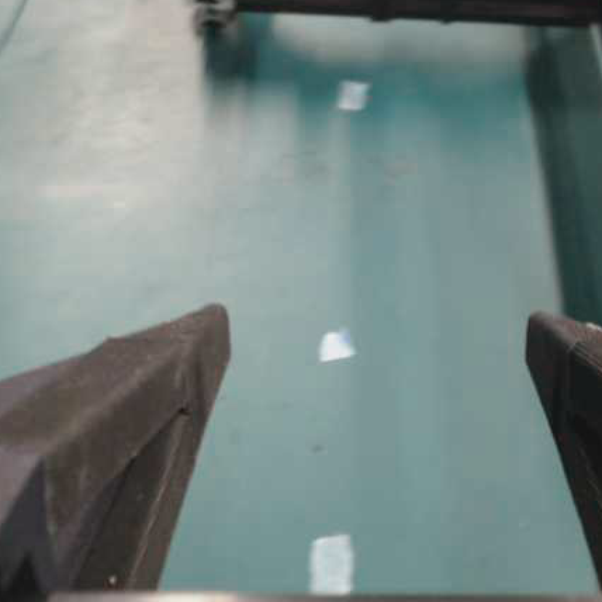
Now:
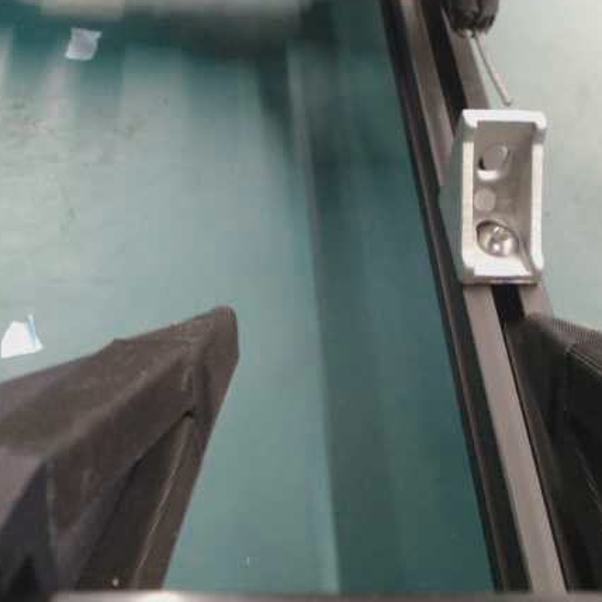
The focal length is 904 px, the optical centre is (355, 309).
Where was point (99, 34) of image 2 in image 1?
[366, 86]
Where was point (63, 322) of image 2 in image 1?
[365, 333]
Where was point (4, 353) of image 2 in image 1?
[324, 356]
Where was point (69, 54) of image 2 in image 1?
[344, 105]
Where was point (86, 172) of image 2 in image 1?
[368, 208]
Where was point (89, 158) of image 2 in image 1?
[369, 196]
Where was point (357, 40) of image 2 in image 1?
[582, 83]
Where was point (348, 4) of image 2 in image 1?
[571, 50]
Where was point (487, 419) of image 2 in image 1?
out of view
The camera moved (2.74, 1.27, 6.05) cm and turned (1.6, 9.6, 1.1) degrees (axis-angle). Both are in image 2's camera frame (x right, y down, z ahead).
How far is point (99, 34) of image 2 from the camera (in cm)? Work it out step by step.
Same point in image 1: (366, 86)
Lens distortion: small
Corrected for the turn = (366, 86) rotated by (-1.6, -9.6, -1.1) degrees = (210, 111)
Shift in x = 210 - 99 = 111 px
Pixels from centre = 210 - 355 = -145 px
Depth = (focal length × move right - pixels from centre × move ahead) / shift = (904 × 2.74 - (-145) × 6.05) / 111 = (2476.96 - (-877.25)) / 111 = 3354.21 / 111 = 30.2 cm
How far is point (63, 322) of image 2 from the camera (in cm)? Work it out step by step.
Same point in image 1: (365, 333)
Lens distortion: small
Corrected for the turn = (365, 333) rotated by (-1.6, -9.6, -1.1) degrees = (213, 360)
Shift in x = 213 - 63 = 150 px
Pixels from centre = 213 - 355 = -142 px
Depth = (focal length × move right - pixels from centre × move ahead) / shift = (904 × 2.74 - (-142) × 6.05) / 150 = (2476.96 - (-859.1)) / 150 = 3336.06 / 150 = 22.2 cm
